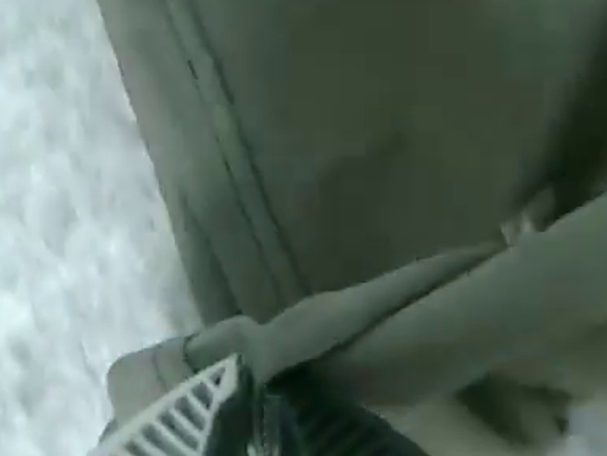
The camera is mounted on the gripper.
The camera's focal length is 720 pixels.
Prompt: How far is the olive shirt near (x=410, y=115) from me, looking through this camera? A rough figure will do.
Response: about 17 centimeters

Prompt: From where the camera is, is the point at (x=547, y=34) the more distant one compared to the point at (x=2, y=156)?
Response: no

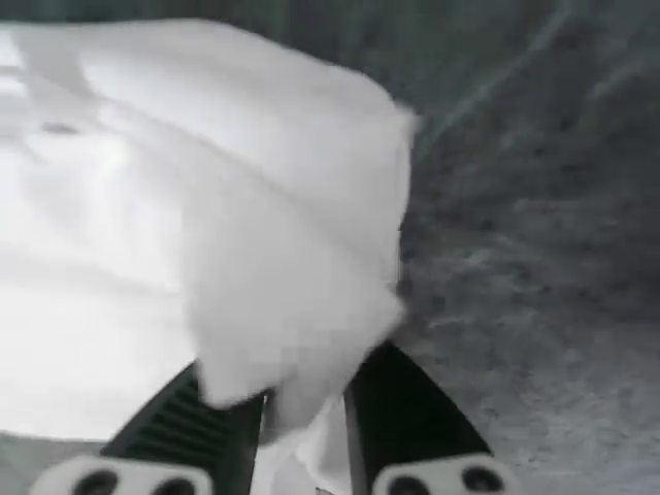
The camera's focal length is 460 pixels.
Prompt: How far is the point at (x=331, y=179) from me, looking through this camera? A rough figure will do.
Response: about 11 centimeters

